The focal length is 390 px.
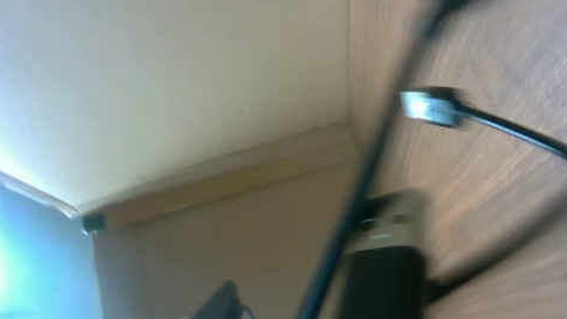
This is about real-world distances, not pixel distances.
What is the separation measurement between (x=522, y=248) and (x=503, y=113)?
4.87 inches

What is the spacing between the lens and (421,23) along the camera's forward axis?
38.5 centimetres

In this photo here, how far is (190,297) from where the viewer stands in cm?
90.9

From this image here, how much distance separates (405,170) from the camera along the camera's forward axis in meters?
0.611

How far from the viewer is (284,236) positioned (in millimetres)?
914

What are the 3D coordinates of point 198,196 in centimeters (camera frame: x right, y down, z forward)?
(-21.6, 9.4, 99.2)

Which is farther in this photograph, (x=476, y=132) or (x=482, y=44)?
(x=476, y=132)

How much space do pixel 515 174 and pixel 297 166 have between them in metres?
0.684

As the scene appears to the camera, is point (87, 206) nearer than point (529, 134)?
No

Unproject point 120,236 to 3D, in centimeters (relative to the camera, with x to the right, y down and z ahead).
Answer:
(-42.1, 19.9, 100.3)

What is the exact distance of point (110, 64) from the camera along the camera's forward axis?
2.018 feet

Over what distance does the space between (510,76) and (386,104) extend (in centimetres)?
32.9

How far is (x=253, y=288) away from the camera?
0.882 meters

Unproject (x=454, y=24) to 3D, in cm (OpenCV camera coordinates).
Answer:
(14.8, -11.6, 32.5)

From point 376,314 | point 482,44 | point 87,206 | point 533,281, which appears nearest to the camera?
point 376,314

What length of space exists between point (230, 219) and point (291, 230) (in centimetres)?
15.4

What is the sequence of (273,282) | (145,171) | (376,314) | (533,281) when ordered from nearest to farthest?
(376,314)
(533,281)
(273,282)
(145,171)

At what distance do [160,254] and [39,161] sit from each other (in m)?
0.343

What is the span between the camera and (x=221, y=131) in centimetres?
88.2

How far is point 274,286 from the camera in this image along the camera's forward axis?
875 millimetres

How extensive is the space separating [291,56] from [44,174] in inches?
23.65

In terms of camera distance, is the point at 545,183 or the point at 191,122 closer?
the point at 545,183

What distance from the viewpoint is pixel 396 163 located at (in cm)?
64.7
